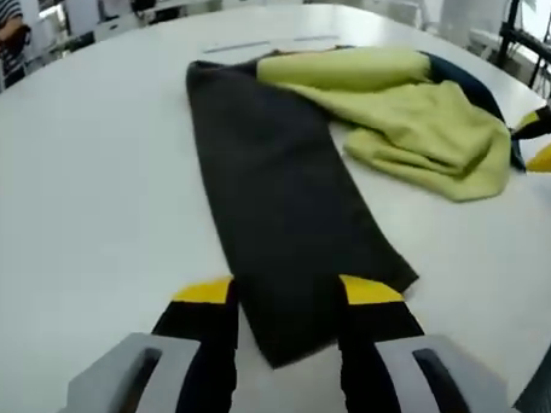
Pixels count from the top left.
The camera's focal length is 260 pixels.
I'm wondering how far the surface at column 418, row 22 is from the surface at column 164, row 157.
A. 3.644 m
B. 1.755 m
A
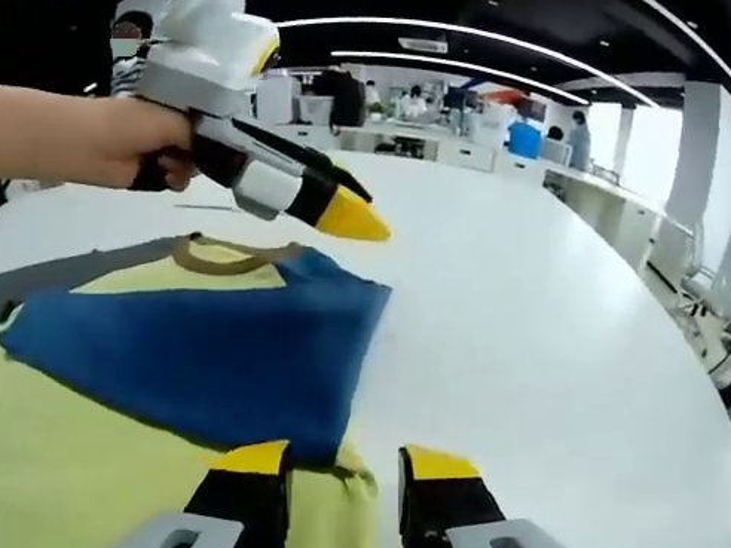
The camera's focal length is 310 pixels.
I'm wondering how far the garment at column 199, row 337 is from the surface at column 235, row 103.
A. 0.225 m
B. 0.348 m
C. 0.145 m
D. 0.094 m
C
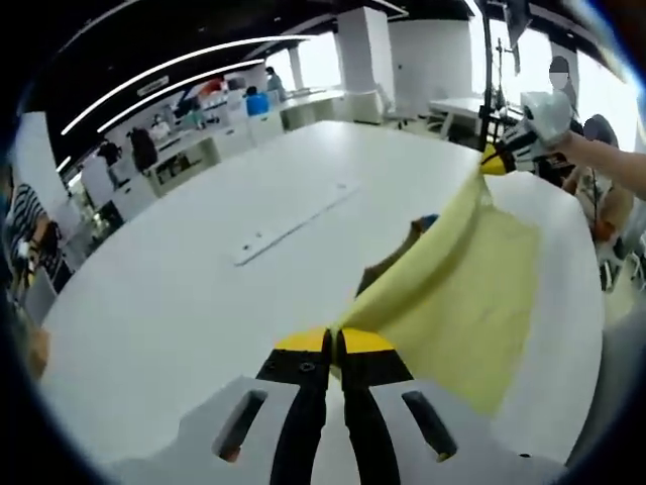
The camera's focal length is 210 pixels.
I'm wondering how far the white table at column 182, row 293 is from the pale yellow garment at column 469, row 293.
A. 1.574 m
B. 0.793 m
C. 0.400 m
C
